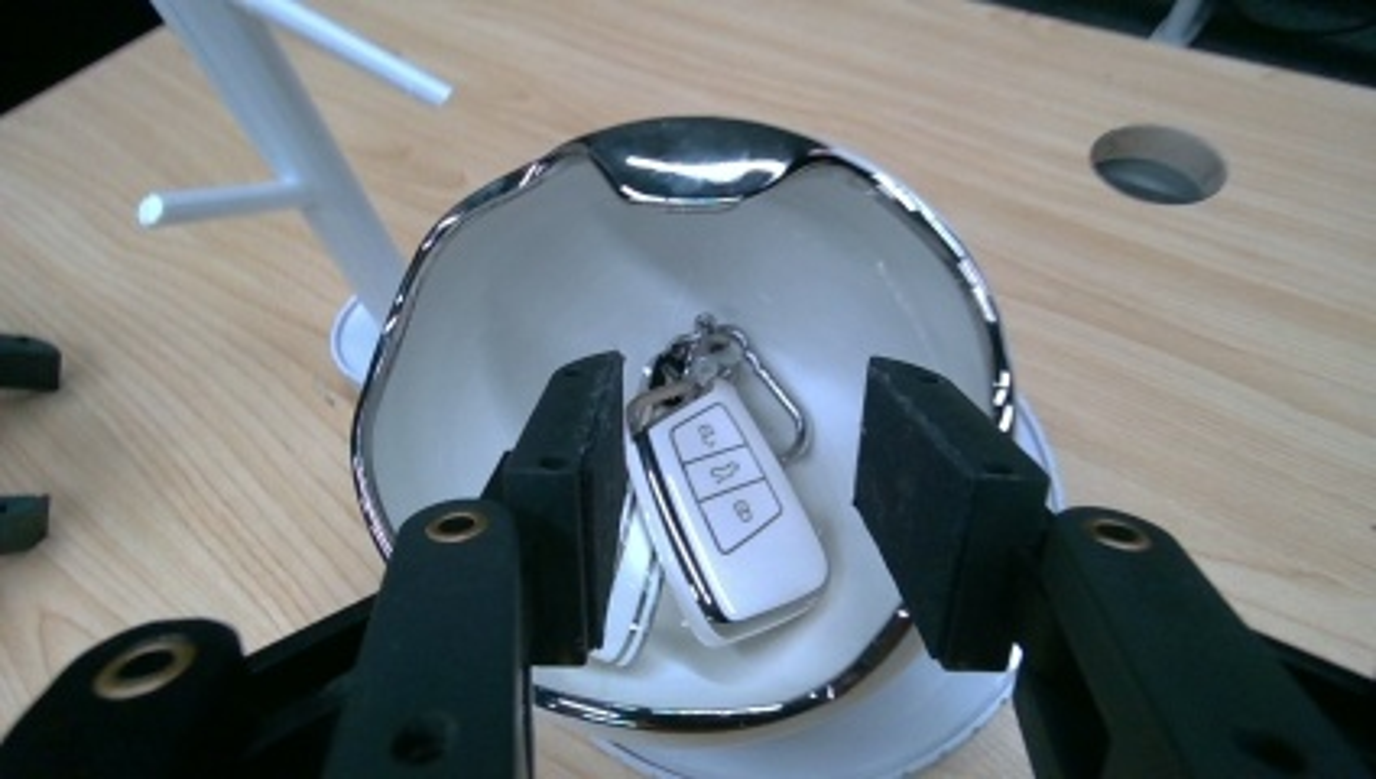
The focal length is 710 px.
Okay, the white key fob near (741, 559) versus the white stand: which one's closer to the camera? the white key fob
